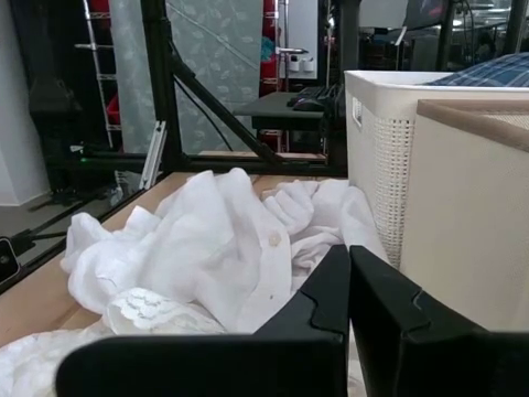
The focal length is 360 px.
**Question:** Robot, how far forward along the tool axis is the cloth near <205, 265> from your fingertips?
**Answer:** Approximately 15.6 centimetres.

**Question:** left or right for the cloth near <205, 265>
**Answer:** Left, I think.

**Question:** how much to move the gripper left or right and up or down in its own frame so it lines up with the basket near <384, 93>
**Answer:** It's 4.4 centimetres to the right and 3.6 centimetres up in the gripper's frame.

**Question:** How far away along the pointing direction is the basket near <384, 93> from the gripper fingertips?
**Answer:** 19.1 centimetres ahead.

